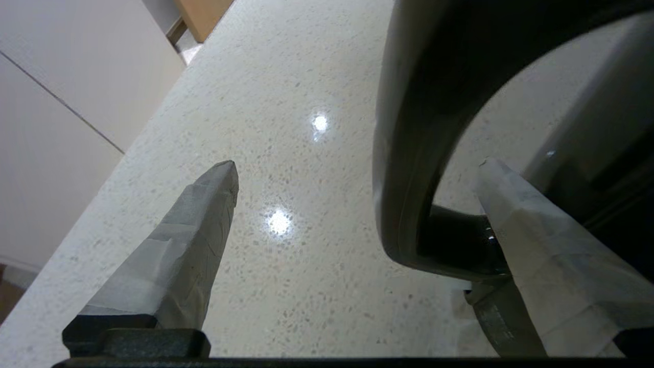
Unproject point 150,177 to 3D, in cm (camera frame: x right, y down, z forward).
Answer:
(-16.2, -1.0, 30.5)

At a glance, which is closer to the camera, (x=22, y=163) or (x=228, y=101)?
(x=228, y=101)

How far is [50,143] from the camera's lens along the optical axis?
39.96 inches

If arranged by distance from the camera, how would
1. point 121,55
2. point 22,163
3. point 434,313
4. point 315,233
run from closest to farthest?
point 434,313, point 315,233, point 22,163, point 121,55

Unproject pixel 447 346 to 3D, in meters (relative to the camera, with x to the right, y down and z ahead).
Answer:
(0.073, 0.095, 0.198)

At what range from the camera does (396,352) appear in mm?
200

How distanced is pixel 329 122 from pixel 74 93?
1.125m

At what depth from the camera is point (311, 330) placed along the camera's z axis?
8.51 inches

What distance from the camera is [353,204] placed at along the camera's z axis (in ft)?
0.833

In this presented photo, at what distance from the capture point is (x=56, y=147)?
3.385 feet

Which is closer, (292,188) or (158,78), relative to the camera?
(292,188)

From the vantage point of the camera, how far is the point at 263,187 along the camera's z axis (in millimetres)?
277

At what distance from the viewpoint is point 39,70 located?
94.8 cm

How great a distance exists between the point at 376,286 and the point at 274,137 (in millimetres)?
158

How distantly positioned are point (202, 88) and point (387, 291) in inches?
10.96

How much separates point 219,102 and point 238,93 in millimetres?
21

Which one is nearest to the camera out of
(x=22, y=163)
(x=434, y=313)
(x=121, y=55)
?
(x=434, y=313)

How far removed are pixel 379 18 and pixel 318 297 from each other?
11.38 inches

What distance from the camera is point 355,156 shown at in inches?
10.79

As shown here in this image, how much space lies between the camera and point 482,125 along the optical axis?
0.870 feet

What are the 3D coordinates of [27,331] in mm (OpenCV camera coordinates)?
(-228, 109, 253)

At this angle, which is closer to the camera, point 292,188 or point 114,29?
point 292,188

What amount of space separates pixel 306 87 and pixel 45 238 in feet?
3.847
